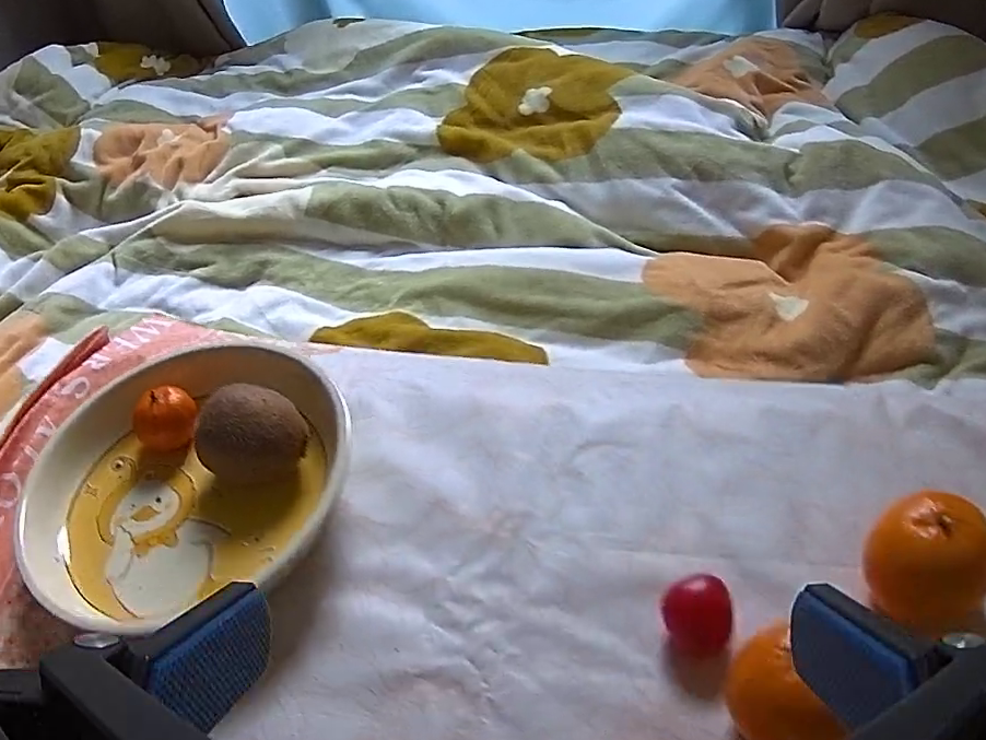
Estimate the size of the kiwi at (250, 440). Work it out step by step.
Physical span ≈ 5.4 cm
Edges: (237, 487), (265, 388)
Apparent span = √((265 − 237)² + (487 − 388)²) = 103 px
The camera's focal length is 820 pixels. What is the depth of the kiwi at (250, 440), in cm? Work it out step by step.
Depth = focal length × physical span / apparent span = 820 × 5.4 / 103 = 43.0 cm
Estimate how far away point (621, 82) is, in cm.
97.9
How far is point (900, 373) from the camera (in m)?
0.683
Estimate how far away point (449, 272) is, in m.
0.845
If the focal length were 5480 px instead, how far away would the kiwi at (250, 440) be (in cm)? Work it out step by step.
Depth = focal length × physical span / apparent span = 5480 × 5.4 / 103 = 287.3 cm
